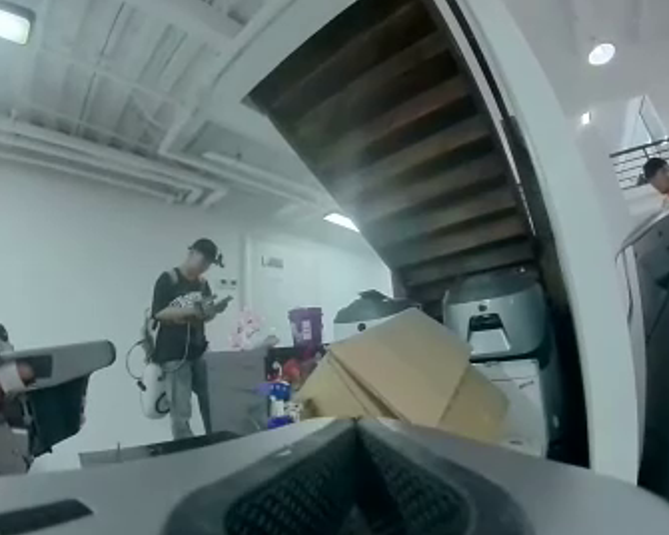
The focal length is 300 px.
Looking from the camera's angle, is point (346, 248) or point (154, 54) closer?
point (154, 54)

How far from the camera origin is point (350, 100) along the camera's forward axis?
175.7 cm

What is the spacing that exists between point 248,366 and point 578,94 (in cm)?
678.5

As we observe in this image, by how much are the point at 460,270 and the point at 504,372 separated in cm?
167.0

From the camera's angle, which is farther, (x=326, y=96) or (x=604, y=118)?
(x=604, y=118)

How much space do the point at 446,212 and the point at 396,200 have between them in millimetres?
401

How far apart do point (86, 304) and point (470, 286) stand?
2.94 metres

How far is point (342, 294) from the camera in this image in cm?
413.4

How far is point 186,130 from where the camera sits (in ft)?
6.64

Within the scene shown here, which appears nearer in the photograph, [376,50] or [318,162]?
[376,50]

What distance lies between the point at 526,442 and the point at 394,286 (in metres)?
2.18

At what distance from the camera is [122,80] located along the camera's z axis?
5.345 ft

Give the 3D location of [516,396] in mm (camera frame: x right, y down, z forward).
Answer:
(631, 457, 902)

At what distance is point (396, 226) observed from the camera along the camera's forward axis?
252.3 centimetres

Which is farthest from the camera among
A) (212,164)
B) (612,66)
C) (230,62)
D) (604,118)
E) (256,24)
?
(604,118)

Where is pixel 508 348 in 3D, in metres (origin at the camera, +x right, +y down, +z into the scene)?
(0.810, 0.383, 1.256)

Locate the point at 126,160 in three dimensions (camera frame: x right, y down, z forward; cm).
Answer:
(-173.2, -87.8, 220.2)

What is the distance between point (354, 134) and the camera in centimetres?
200.4

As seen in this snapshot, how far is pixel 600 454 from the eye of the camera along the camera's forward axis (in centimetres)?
44.2

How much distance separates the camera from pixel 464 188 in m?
1.96

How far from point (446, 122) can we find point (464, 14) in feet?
2.52

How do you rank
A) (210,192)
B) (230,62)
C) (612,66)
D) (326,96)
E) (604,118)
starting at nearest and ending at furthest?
(230,62) < (326,96) < (210,192) < (612,66) < (604,118)

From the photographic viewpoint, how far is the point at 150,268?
265.3 centimetres
